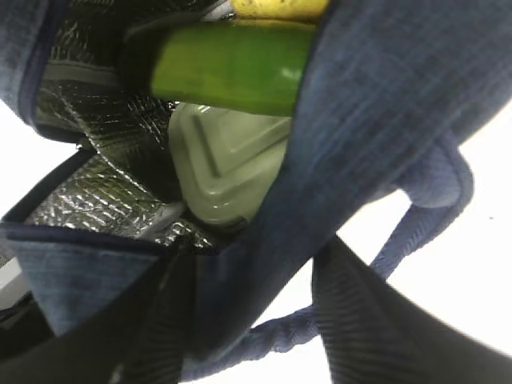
Input: my fingertips and the bag seen at (150, 295): how far apart?
Output: 1.7 in
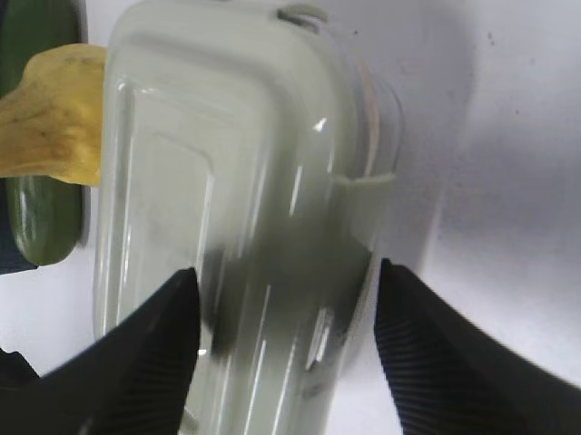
Input: my fingertips and the cucumber seen at (45, 206): how far apart?
Output: 8.8 in
